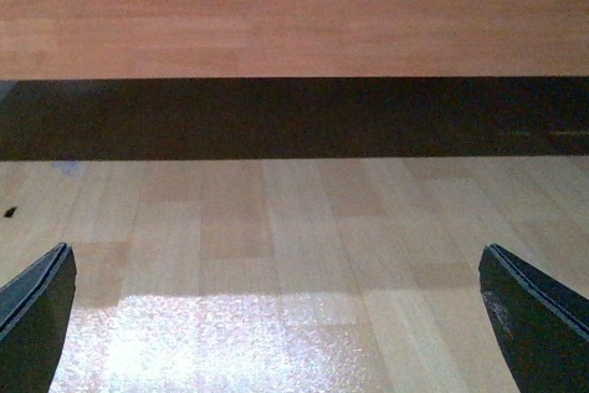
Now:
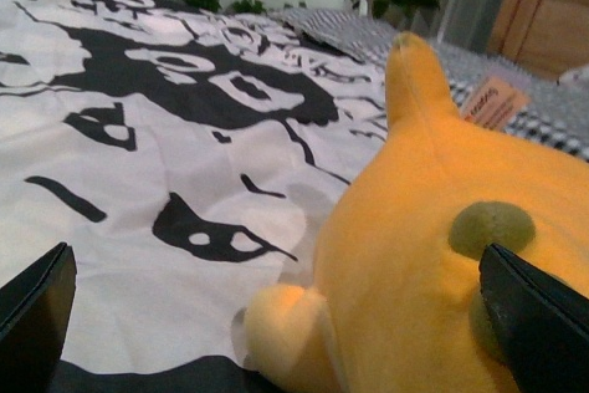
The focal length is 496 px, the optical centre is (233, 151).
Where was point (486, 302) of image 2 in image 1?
on the gripper
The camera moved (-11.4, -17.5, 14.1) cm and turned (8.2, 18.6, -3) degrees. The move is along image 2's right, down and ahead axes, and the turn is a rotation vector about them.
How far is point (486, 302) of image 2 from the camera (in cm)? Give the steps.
In image 1: it moves with the camera, so can't triangulate
Depth by eye: about 9.9 cm
